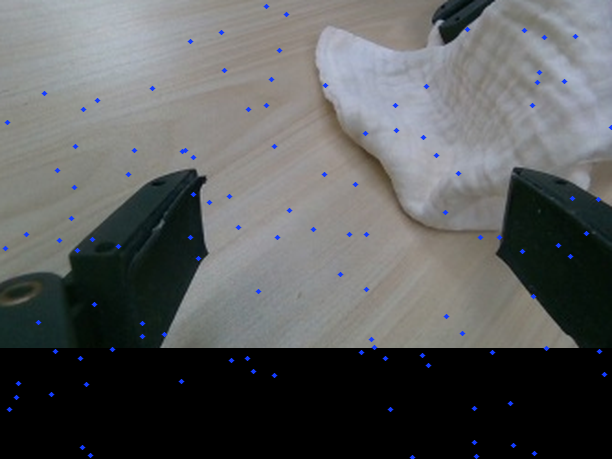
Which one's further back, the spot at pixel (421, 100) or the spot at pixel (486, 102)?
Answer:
spot at pixel (421, 100)
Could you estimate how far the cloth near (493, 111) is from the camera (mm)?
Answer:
177
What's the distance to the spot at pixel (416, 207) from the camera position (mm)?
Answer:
173
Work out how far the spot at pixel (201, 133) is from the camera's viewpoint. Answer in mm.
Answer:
178
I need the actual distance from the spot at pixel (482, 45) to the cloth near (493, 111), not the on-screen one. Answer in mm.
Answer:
33
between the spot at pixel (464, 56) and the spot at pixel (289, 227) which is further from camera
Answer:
spot at pixel (464, 56)
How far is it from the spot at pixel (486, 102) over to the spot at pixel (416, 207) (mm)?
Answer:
60
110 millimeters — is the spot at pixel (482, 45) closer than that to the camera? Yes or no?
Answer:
no
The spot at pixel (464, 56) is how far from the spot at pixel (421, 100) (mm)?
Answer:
30
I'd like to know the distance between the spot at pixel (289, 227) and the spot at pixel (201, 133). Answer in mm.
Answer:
59
